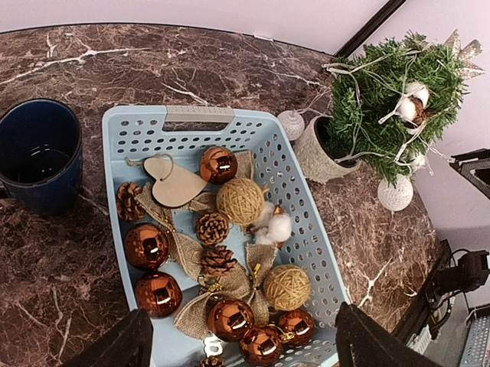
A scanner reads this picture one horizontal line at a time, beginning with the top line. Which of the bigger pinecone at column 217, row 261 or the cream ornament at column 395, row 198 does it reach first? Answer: the cream ornament
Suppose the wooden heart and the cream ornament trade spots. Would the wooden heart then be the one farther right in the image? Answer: yes
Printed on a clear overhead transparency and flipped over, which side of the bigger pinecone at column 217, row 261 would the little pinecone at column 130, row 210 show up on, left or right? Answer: right
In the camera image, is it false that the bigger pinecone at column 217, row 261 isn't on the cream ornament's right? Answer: no
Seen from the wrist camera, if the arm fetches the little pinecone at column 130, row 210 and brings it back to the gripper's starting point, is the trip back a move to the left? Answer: no
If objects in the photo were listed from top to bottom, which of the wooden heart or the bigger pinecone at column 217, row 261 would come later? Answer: the bigger pinecone
